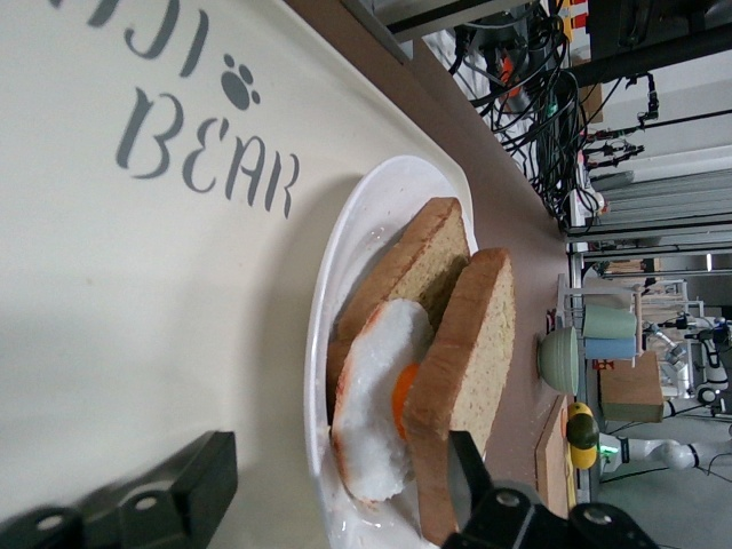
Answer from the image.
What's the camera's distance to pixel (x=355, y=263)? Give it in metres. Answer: Pixel (x=355, y=263) sits about 0.236 metres away.
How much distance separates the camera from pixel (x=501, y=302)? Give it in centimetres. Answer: 24.9 centimetres.
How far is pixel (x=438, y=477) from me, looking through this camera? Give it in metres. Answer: Looks like 0.189 metres.
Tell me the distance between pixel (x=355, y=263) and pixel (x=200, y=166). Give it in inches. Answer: My estimate is 4.0 inches.
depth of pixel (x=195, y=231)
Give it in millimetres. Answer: The depth is 148 millimetres.
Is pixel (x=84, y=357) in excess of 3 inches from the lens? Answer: yes
